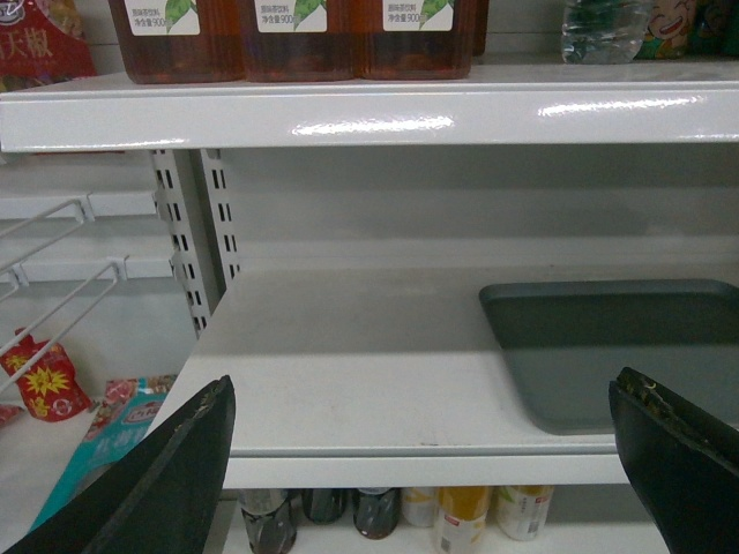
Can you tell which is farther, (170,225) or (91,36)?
(170,225)

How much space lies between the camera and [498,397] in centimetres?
45.7

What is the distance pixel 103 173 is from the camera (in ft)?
2.021

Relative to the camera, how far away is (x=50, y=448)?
2.281 ft

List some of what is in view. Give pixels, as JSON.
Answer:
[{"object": "silver tray", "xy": [624, 346]}]

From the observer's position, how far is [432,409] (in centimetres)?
44.3

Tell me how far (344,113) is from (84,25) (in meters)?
0.425

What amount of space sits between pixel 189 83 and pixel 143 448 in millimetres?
270

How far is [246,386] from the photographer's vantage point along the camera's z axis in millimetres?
479

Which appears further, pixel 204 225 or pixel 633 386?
pixel 204 225

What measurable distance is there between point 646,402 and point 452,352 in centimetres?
43.4

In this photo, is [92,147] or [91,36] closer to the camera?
[92,147]

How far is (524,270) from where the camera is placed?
67.4 cm

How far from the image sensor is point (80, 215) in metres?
0.633

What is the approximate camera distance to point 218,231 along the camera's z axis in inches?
26.59

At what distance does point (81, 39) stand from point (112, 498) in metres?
0.568

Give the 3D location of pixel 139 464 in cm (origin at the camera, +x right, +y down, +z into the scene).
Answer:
(-3.8, 2.8, 7.3)

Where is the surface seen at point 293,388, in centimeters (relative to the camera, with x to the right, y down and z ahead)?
(-8.8, 10.4, 47.5)
